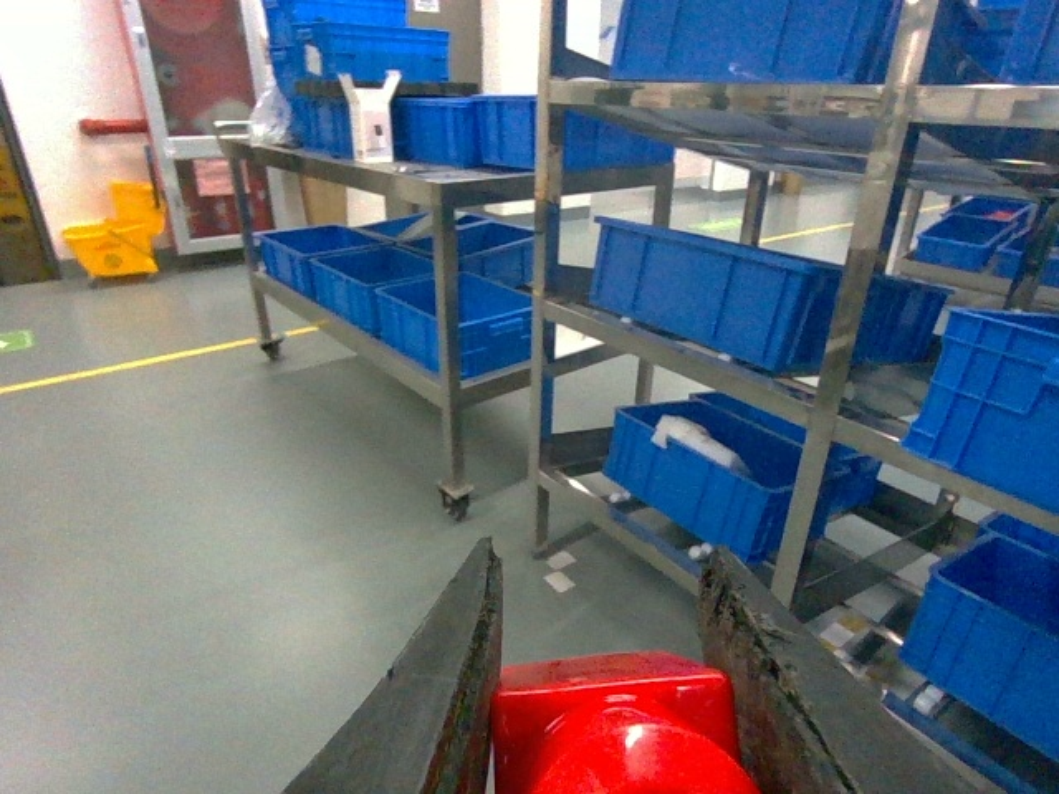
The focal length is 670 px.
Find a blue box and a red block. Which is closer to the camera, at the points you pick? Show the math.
Blue box: at (987, 422), depth: about 69.4 cm
Red block: at (619, 723), depth: about 7.5 cm
Compare the depths: 7.5 < 69.4
Closer to the camera: red block
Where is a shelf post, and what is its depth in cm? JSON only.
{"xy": [887, 169], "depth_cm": 79.5}
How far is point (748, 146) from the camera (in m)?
1.253
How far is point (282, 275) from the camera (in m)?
2.417
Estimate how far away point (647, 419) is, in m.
1.573
